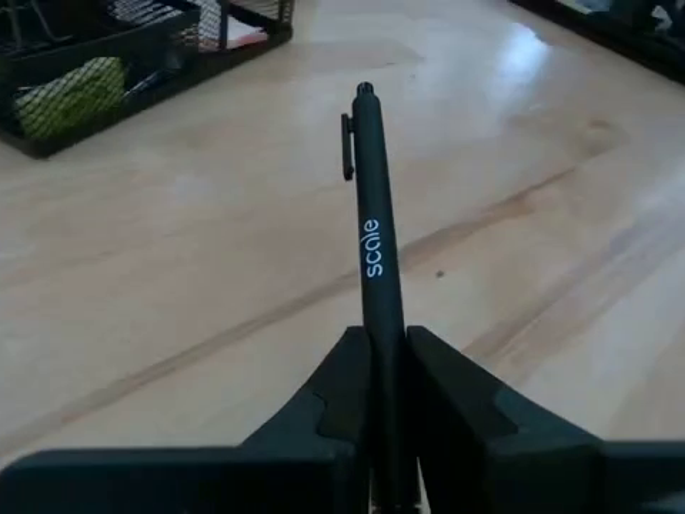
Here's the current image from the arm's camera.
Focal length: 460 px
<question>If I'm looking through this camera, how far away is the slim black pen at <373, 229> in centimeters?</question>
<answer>It's about 12.1 cm away.</answer>
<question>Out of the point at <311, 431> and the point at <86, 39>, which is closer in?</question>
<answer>Pretty sure it's the point at <311, 431>.</answer>
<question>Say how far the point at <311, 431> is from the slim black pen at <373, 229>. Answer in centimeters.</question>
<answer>Around 6.9 cm.</answer>
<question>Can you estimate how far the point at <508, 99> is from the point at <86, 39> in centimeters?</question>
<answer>roughly 25.3 cm</answer>
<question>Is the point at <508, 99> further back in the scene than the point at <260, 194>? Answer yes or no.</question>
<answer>yes</answer>
